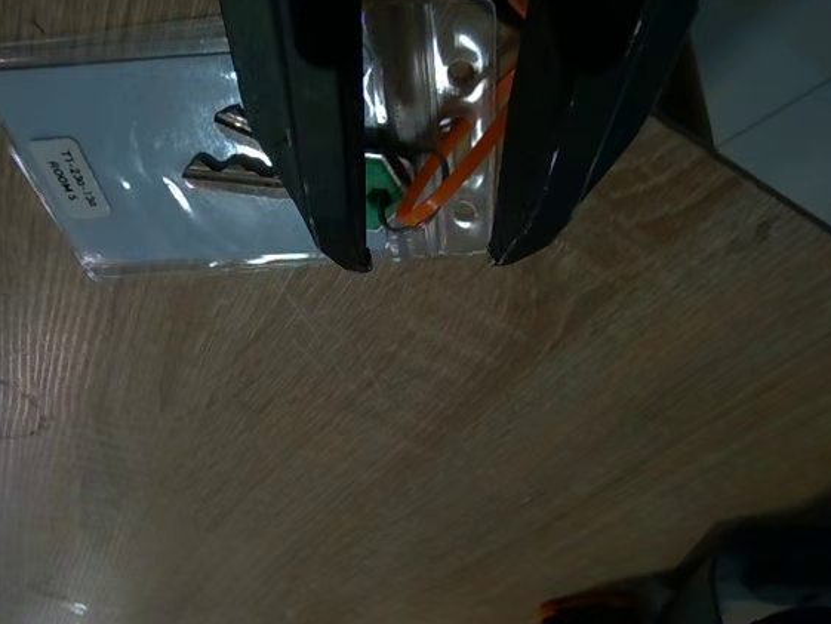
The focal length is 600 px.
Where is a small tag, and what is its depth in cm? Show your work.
Position in the image: (67, 172)
Endpoints: (49, 139), (88, 219)
Apparent size = √((88 − 49)² + (219 − 139)²) = 89 px
Physical size ≈ 2.3 cm
Distance = focal length × physical size / apparent size = 600 × 2.3 / 89 = 15.5 cm
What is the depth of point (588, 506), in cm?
26.5
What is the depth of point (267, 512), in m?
0.29
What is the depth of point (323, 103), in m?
0.07
